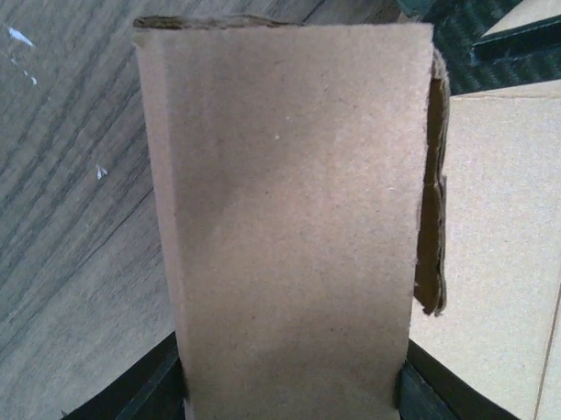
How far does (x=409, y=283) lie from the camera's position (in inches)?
2.45

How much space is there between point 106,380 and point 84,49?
0.162 metres

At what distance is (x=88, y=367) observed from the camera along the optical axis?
0.187 meters

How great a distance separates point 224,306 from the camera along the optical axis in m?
0.063

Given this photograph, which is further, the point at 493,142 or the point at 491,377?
the point at 491,377

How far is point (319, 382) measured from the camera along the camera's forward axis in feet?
0.220

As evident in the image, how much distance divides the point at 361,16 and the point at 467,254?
4.29 inches

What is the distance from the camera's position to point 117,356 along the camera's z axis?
0.184m

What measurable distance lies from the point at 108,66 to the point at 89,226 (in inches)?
2.85

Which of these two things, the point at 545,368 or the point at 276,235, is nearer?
the point at 276,235

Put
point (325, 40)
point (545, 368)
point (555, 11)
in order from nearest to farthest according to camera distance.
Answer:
1. point (325, 40)
2. point (555, 11)
3. point (545, 368)

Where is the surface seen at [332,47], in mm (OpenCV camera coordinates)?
(8, -24, 54)

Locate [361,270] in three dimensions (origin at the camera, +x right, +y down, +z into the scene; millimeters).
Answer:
(14, 11, 62)

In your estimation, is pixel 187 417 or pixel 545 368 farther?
pixel 545 368

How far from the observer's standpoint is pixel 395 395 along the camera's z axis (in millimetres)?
69

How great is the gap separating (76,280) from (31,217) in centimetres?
3.6

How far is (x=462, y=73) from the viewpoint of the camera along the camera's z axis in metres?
0.082

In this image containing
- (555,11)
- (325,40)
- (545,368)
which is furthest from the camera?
(545,368)

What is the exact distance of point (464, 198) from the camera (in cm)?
15.1

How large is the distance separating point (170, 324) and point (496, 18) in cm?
17.2

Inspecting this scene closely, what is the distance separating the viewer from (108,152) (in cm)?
16.0

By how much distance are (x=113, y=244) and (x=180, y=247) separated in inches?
4.95

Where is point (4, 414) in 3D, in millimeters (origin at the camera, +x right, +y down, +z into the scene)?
(-154, 114, 199)
